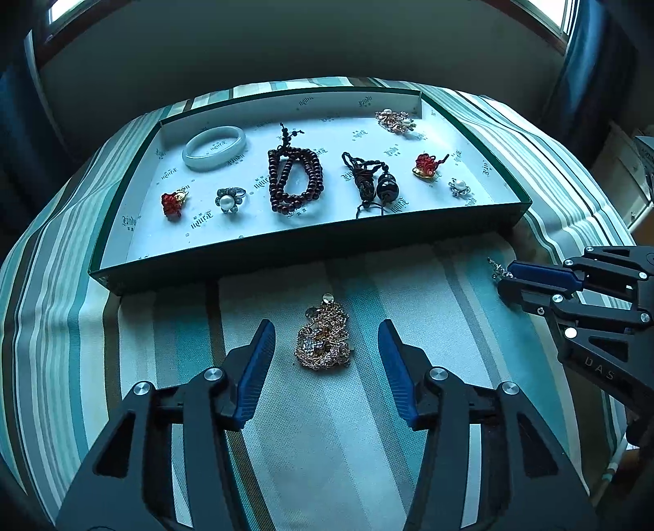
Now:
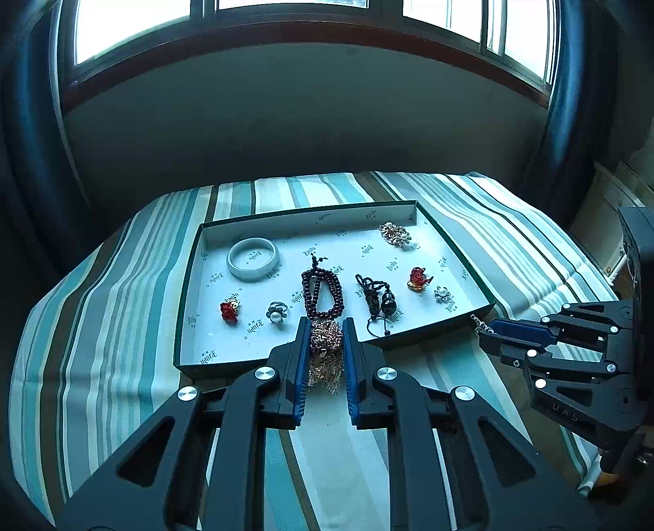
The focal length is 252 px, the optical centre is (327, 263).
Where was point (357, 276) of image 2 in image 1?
[344, 154]
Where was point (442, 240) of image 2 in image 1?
[455, 131]
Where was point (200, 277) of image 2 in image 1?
[152, 177]
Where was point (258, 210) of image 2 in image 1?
hidden
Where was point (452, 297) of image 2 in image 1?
[472, 194]
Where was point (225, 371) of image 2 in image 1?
[147, 275]
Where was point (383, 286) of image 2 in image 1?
[380, 167]
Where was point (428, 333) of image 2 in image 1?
[446, 229]
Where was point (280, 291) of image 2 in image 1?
[240, 177]
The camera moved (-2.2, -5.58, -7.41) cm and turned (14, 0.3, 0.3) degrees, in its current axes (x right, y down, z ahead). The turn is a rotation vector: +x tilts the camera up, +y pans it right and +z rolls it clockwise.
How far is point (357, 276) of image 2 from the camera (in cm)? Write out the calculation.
In image 1: (344, 154)
Lens distortion: too large to triangulate
Estimated depth ≈ 29.2 cm
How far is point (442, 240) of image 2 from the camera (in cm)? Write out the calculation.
In image 1: (455, 131)
Lens distortion: too large to triangulate
Estimated depth ≈ 32.6 cm
